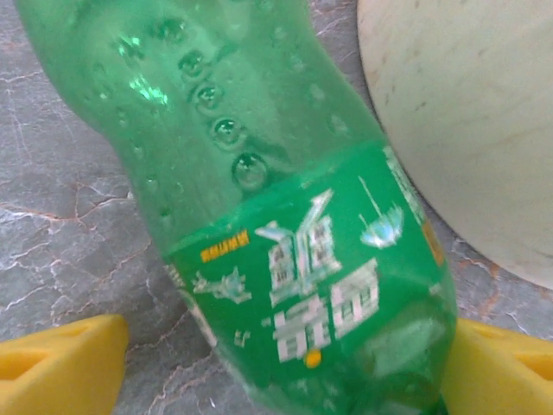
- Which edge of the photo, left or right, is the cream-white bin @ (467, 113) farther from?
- Left
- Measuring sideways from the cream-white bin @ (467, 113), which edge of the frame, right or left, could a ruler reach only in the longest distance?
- Left
